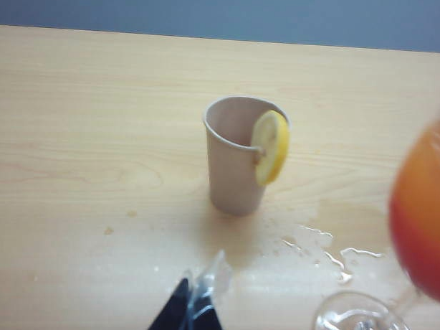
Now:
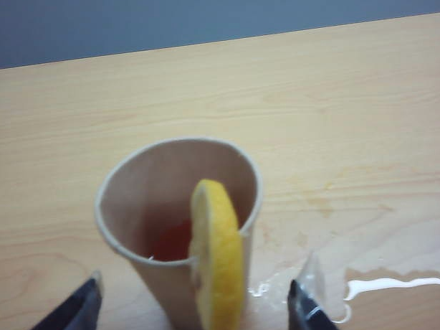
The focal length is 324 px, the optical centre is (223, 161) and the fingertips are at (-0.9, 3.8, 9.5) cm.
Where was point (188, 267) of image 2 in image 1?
[255, 150]
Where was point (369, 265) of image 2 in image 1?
[335, 196]
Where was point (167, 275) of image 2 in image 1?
[238, 156]
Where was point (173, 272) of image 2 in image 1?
[243, 154]
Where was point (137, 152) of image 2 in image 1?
[220, 99]
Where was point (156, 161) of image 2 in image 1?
[228, 107]
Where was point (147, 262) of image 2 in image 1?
[231, 144]
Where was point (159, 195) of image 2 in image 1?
[222, 128]
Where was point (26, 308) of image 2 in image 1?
[122, 188]
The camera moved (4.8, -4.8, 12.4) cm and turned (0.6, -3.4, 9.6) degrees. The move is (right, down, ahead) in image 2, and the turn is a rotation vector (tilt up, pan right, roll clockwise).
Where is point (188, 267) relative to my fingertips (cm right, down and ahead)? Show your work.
In image 1: (255, 150)
Lens distortion: small
Without the rotation = (255, 150) rotated by (-0.6, 3.4, -9.6) degrees = (272, 146)
Parallax in y = 146 - 267 = -121 px
Pixels from centre = 146 - 161 = -15 px
Depth = (focal length · move down - pixels from centre · move ahead) / parallax = (324 · (-4.8) - (-15) · 12.4) / (-121) = (-1555.2 - (-186)) / (-121) = -1369.2 / (-121) = 11.3 cm
Right of the camera = (x - centre x) · depth / focal length = (188 - 223) · 11.3 / 324 = -1.2 cm
Down from the camera = (y - centre y) · depth / focal length = (267 - 161) · 11.3 / 324 = 3.7 cm
Offset = (right, down, depth) - fingertips = (-1.2, 3.7, 11.3) - (-0.9, 3.8, 9.5) = (-0.3, -0.1, 1.8) cm
Is that point where the fingertips would close? no
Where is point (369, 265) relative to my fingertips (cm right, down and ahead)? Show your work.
In image 1: (335, 196)
Lens distortion: small
Without the rotation = (335, 196) rotated by (-0.6, 3.4, -9.6) degrees = (362, 179)
Parallax in y = 179 - 265 = -86 px
Pixels from centre = 179 - 161 = 18 px
Depth = (focal length · move down - pixels from centre · move ahead) / parallax = (324 · (-4.8) - 18 · 12.4) / (-86) = (-1555.2 - 223.2) / (-86) = -1778.4 / (-86) = 20.7 cm
Right of the camera ≈ 9.2 cm
Down from the camera ≈ 6.5 cm
Offset = (right, down, depth) - fingertips = (9.2, 6.5, 20.7) - (-0.9, 3.8, 9.5) = (10.1, 2.7, 11.2) cm
Is that point where the fingertips would close? no
